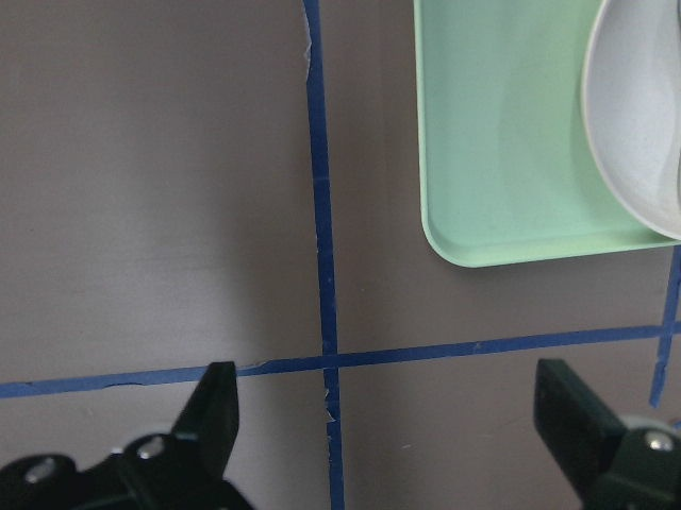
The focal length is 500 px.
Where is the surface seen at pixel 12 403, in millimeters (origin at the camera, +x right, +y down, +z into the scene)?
(-212, 95, 312)

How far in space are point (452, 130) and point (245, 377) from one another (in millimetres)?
204

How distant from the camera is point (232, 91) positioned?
276 millimetres

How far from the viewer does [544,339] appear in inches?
13.51

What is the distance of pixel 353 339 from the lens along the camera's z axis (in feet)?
1.072

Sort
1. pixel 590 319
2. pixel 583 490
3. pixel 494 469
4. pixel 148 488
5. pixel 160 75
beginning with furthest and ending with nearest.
pixel 494 469
pixel 590 319
pixel 160 75
pixel 583 490
pixel 148 488

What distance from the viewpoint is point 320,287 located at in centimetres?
31.4

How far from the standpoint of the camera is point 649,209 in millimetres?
316

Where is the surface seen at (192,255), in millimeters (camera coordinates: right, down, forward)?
(-94, 1, 299)

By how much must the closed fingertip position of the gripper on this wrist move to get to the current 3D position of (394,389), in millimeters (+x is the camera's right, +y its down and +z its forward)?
(19, 55, 182)

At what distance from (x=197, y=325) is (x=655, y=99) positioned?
31.4 cm

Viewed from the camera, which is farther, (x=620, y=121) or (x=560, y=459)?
(x=620, y=121)

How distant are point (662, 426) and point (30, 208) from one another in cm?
45.6

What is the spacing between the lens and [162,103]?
0.896 ft

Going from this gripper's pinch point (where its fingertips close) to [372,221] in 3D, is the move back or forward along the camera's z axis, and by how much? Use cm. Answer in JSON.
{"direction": "forward", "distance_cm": 14.6}

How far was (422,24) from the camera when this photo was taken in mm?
275

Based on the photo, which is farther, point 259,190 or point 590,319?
point 590,319

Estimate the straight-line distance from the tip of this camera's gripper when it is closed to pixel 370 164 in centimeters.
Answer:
16.4

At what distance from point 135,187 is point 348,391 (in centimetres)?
18.7

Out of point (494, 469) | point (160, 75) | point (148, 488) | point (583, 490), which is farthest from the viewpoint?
point (494, 469)

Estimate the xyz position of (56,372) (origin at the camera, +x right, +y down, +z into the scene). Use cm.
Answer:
(-18.2, 7.5, 31.0)

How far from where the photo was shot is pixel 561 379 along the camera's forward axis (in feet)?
0.421

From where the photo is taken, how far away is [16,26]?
25.5 cm

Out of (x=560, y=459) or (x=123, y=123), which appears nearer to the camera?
(x=560, y=459)

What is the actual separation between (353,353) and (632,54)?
0.812 ft

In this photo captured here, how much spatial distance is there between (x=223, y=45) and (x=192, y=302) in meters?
0.151

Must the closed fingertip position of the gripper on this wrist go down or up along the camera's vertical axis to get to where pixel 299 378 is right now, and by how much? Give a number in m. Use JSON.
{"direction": "down", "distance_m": 0.045}
